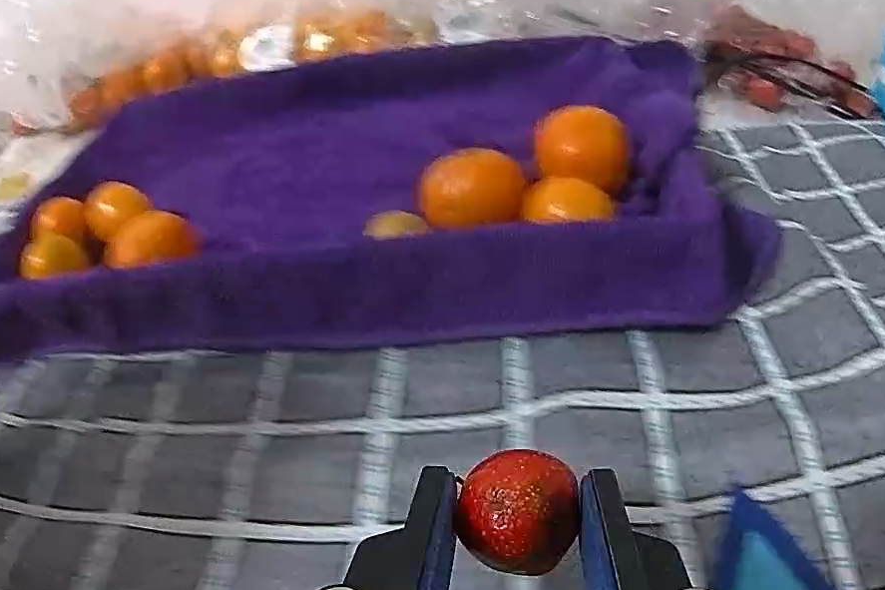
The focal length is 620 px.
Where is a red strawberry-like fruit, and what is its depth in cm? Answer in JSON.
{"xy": [519, 495], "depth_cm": 10.7}
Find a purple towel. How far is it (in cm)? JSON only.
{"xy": [275, 166], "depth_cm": 30.7}
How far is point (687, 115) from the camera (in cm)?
22.7
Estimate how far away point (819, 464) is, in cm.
15.8
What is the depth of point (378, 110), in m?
0.345
